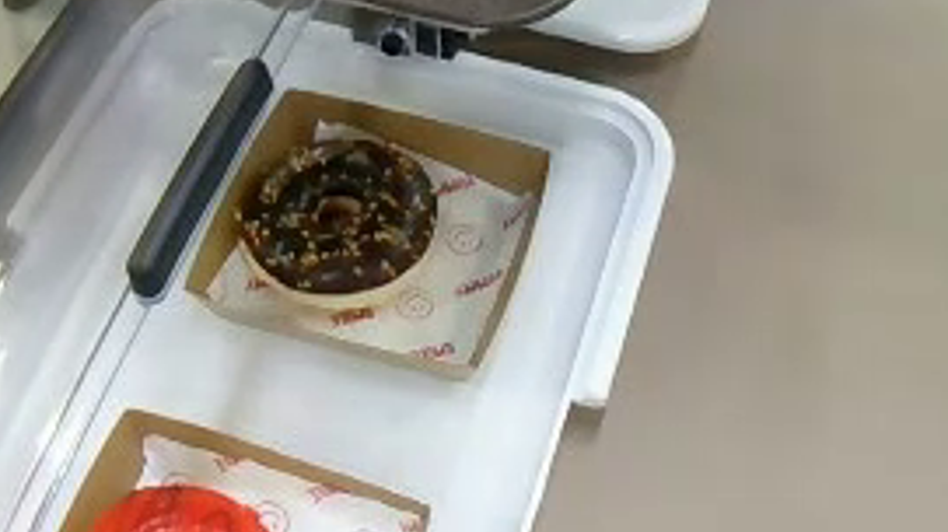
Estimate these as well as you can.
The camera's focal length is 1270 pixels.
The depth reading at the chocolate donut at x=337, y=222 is 59.1 cm.
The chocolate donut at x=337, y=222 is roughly 9.3 cm across.
